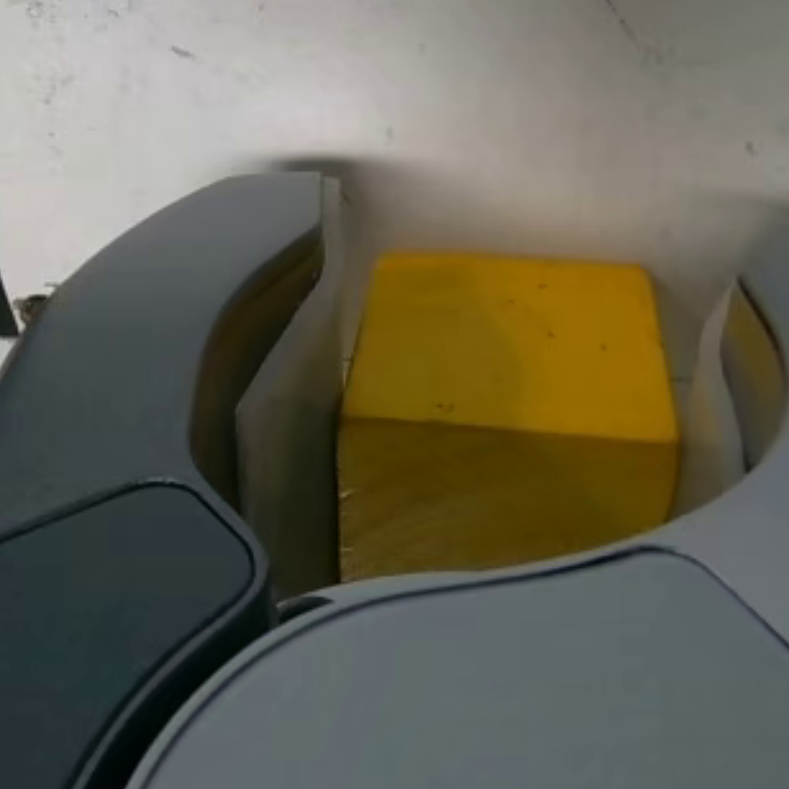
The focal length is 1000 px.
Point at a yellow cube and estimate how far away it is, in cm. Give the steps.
Position in the image: (508, 418)
Endpoints: (341, 417), (671, 410)
Size in pixels = √((671 - 341)² + (417 - 410)²) = 330 px
True size ≈ 3.7 cm
Depth = focal length × true size / size in pixels = 1000 × 3.7 / 330 = 11.2 cm
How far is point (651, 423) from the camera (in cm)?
11.1
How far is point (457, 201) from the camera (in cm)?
14.0
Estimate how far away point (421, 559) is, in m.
0.122
